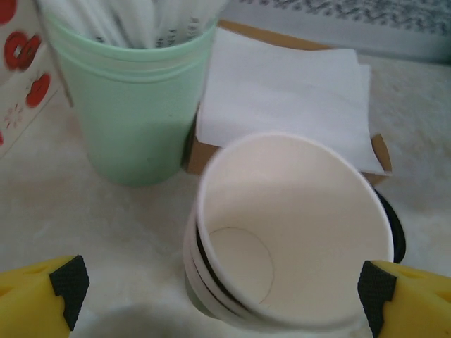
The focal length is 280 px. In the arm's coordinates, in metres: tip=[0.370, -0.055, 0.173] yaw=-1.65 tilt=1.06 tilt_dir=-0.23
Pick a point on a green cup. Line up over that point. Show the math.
Green cup: pixel (137, 96)
Where the gripper would land: (172, 318)
Gap right in the picture ≈ -0.047 m
Gap up in the picture ≈ 0.113 m
Picture right, in the arm's axes = (cos(yaw), sin(yaw)) = (cos(-1.65), sin(-1.65)) = (-0.079, -0.997)
Picture up, in the arm's axes = (-sin(yaw), cos(yaw)) = (0.997, -0.079)
Move = gap right × picture right + gap up × picture up = -0.047 × (-0.079, -0.997) + 0.113 × (0.997, -0.079) = (0.116, 0.038) m
Target = tip + move = (0.370, -0.055) + (0.116, 0.038) = (0.486, -0.017) m
Length of the move = √(0.116² + 0.038²) = 0.122 m
Lined up before the move (within 0.02 m)? 0.122 ≥ 0.02, so no
